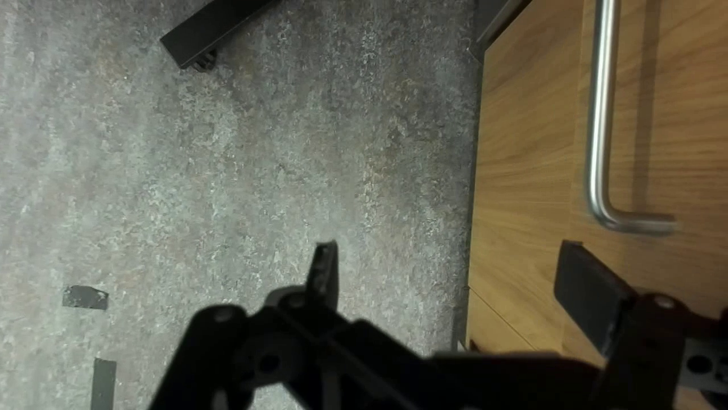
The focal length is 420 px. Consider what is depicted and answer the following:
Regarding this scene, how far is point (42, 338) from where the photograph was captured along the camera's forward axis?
0.914 metres

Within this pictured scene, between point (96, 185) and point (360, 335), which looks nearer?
point (360, 335)

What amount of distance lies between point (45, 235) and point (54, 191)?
0.320 feet

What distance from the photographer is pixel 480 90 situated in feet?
2.948

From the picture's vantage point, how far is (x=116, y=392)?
91.9cm

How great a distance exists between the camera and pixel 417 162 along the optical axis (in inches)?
35.56

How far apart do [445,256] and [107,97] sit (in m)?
0.804

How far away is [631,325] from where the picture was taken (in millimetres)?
98

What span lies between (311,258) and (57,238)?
21.69 inches

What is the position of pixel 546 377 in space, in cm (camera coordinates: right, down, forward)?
(3.9, 3.7, 9.0)

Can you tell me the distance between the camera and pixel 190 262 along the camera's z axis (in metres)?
0.910

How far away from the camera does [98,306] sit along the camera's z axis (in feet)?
2.994

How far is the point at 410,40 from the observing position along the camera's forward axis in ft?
2.919

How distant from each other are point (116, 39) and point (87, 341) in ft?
2.154

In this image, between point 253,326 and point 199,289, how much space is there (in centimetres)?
88.0

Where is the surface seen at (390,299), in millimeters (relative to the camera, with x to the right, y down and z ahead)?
(54, 204, 915)

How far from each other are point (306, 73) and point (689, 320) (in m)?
0.868

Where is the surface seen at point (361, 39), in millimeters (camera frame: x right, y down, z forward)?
(-10, -355, 889)

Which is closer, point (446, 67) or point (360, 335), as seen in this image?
point (360, 335)

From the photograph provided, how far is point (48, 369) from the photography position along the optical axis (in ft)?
3.006
